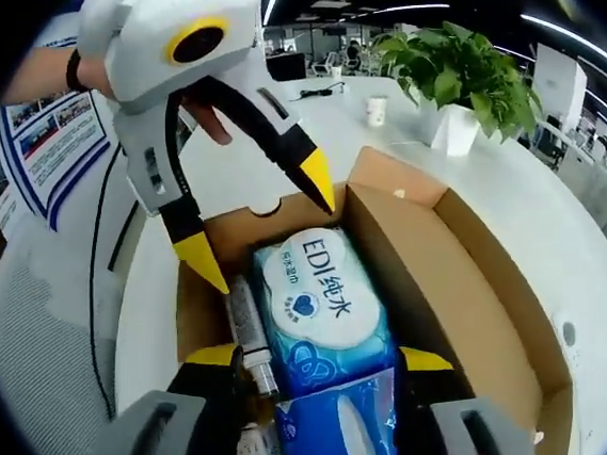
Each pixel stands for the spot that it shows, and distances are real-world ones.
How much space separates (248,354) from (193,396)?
0.379ft

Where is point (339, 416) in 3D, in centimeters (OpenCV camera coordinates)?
(2.0, 11.1, 9.7)

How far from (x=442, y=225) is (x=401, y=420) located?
0.742ft

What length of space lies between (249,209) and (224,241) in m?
0.039

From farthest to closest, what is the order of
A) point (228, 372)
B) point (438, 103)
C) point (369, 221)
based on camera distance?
point (438, 103) > point (369, 221) > point (228, 372)

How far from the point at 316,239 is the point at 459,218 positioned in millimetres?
176

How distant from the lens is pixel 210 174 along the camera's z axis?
0.422 m

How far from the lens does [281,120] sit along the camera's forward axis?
0.127 meters

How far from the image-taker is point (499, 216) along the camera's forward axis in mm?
272

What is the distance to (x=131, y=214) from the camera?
164.9cm

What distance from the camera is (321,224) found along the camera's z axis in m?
0.218

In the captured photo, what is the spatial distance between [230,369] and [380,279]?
0.413 feet

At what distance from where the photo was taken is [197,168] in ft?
1.475

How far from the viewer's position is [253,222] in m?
0.197

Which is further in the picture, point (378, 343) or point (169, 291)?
point (169, 291)

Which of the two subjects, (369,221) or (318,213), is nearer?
(369,221)

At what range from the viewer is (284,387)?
0.426ft

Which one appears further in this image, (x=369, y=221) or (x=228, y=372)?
(x=369, y=221)

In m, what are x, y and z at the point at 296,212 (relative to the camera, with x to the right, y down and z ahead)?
(-0.007, -0.013, 0.204)

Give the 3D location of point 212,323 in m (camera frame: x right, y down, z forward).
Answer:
(-0.076, 0.077, 0.162)

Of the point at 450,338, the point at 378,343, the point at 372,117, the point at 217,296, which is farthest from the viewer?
the point at 372,117

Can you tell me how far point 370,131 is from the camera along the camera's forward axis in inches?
19.63

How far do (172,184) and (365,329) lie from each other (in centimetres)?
14.3
